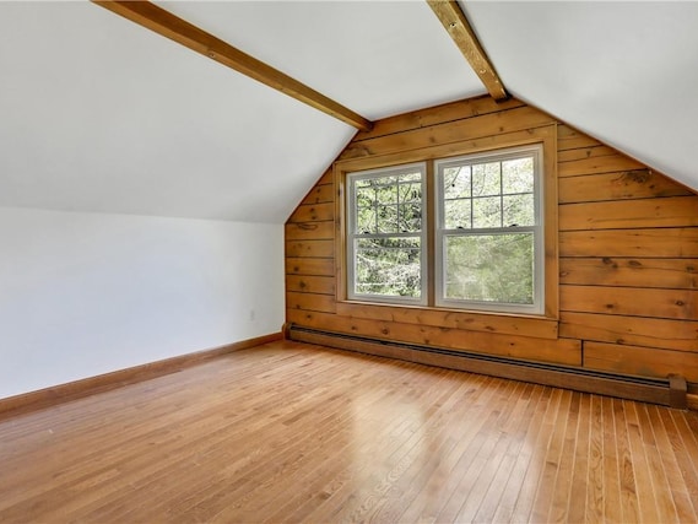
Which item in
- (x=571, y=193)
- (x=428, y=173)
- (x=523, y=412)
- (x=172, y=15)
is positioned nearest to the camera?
(x=172, y=15)

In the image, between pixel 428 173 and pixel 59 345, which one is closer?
pixel 59 345

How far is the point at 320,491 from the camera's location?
5.69 feet

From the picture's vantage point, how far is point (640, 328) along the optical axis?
9.28ft

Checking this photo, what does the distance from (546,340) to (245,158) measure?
3044 millimetres

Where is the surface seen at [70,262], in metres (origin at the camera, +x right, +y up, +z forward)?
(-2.19, 0.00, 2.96)

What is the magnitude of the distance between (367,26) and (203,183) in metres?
2.01

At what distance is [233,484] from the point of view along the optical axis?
1792 mm

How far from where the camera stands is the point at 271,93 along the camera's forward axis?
296 cm

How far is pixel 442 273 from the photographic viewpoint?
3.72 m

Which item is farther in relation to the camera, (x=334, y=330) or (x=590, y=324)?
(x=334, y=330)

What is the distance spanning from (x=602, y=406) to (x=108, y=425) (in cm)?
329

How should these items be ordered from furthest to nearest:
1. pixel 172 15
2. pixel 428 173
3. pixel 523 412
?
pixel 428 173 > pixel 523 412 > pixel 172 15

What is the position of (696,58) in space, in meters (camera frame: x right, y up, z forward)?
(1.16, 0.68, 1.30)

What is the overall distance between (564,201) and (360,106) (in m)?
1.95

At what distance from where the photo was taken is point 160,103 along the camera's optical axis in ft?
8.36

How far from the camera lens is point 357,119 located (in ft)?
12.5

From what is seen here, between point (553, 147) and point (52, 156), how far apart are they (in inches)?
144

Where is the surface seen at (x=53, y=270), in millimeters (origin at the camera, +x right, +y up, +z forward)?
(-2249, -65, 2858)

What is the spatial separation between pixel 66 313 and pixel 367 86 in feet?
9.79

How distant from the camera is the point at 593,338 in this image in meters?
2.99

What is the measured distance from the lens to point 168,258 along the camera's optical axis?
3.66 m

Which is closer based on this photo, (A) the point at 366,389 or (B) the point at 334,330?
(A) the point at 366,389
